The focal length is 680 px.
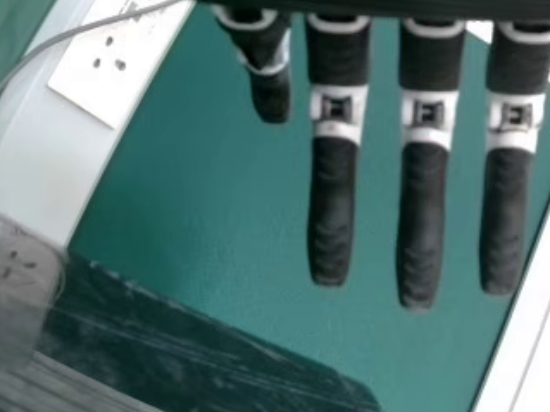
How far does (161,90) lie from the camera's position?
0.544 meters

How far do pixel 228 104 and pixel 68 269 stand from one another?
0.351 meters

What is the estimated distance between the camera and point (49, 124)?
501mm

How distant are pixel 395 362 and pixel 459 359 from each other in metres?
0.061

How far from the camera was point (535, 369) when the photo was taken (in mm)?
578

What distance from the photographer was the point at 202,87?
1.809 ft

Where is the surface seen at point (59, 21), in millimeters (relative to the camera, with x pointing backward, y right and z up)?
(-472, -159, 131)

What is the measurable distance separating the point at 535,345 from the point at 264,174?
0.947ft

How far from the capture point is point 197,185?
559mm

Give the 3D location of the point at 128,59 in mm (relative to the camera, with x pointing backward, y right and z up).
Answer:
(-518, -116, 112)

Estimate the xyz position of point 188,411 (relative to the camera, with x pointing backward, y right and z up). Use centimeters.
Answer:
(-17.4, -2.3, -5.4)

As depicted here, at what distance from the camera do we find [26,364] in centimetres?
15.5

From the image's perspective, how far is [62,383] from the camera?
0.513 ft

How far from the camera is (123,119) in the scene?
1.749 ft

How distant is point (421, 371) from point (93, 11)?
408mm

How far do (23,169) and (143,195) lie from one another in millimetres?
101

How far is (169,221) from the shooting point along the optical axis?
55.8cm
